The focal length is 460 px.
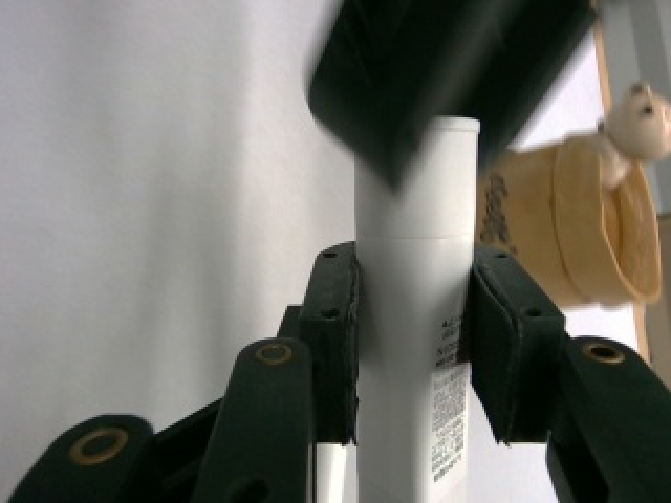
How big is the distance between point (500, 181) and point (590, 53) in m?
0.34

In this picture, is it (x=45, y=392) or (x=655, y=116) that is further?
(x=655, y=116)

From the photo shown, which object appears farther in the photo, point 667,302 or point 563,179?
point 667,302

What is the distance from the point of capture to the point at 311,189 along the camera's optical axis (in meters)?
0.18

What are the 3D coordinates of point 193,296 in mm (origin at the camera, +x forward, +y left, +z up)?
(142, 43, -14)

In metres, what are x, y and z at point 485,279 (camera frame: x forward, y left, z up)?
(0.080, -0.027, -0.005)

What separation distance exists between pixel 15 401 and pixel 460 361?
102 millimetres

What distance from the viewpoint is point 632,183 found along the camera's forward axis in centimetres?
20.6

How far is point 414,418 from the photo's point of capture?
0.08 metres

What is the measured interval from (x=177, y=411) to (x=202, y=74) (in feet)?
0.36

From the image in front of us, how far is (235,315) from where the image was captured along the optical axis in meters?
0.15

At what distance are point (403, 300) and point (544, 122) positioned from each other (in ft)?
1.01

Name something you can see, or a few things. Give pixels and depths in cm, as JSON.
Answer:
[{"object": "white tube", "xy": [416, 346], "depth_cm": 7.8}]

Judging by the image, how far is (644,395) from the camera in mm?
56

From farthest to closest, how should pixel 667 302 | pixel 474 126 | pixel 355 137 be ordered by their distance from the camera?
1. pixel 667 302
2. pixel 474 126
3. pixel 355 137

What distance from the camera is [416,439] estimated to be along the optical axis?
81mm

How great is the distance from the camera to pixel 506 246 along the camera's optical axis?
0.626ft

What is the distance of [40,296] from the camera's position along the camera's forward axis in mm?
118
